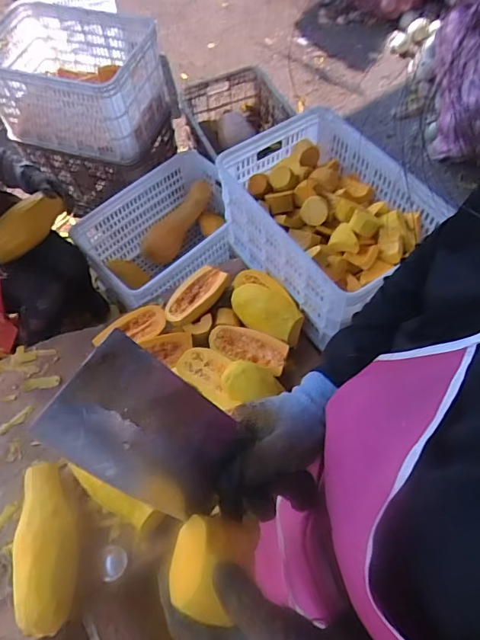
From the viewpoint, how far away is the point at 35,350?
122.8 cm

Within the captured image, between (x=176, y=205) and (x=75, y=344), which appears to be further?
(x=176, y=205)

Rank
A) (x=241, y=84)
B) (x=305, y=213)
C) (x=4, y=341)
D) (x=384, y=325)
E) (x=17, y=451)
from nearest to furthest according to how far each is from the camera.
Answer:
(x=384, y=325)
(x=17, y=451)
(x=305, y=213)
(x=4, y=341)
(x=241, y=84)

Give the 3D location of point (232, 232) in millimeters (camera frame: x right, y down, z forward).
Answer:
(-22, -263, 1376)

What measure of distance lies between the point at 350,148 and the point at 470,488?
1.197m

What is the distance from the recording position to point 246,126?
6.689ft

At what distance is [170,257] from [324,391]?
4.797 ft

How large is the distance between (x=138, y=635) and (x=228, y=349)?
662 millimetres

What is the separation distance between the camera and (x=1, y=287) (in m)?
1.258

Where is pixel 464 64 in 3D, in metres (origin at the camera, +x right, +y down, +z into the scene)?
(1.047, -1.193, 2.150)

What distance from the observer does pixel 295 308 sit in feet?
3.894

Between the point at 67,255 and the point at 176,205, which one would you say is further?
the point at 176,205

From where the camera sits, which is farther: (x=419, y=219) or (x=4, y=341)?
(x=4, y=341)

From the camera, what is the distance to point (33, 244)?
1304mm

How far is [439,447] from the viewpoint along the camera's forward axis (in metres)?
0.275

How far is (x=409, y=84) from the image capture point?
2.424 meters

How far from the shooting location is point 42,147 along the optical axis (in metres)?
1.671

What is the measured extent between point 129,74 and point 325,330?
3.533 feet

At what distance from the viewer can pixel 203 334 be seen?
1192 mm

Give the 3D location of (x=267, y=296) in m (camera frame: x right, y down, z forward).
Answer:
(0.071, -0.061, 1.207)

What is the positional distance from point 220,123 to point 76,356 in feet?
4.316

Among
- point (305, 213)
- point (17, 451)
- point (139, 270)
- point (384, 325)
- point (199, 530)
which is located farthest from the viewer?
point (139, 270)

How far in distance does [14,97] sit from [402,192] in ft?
4.099
